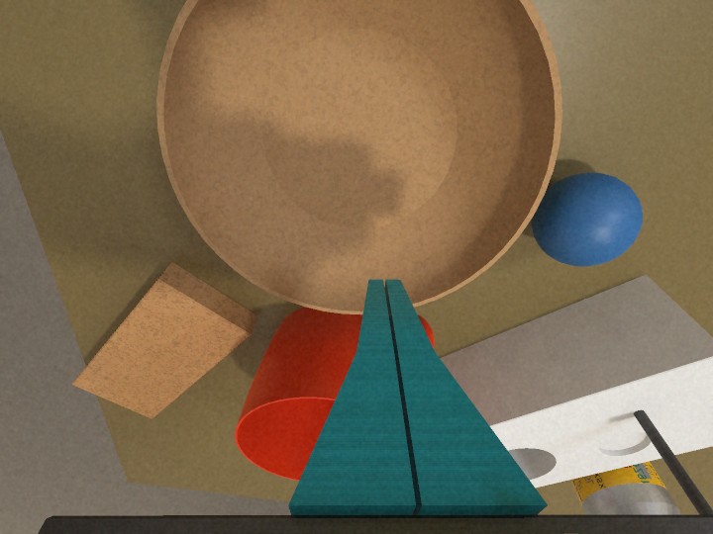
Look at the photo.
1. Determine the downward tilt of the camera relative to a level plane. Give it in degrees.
54
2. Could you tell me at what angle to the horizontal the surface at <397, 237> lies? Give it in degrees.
34
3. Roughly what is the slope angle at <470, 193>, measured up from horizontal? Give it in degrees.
39
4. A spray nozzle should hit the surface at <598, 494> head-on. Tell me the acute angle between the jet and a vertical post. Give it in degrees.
89
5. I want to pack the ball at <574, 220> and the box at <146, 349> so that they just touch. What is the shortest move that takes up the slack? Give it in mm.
169
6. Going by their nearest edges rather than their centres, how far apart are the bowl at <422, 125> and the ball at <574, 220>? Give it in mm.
16
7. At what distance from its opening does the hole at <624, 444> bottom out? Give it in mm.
4
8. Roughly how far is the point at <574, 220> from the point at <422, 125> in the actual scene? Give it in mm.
76
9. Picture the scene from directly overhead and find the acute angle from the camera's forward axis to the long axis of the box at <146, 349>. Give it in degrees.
42
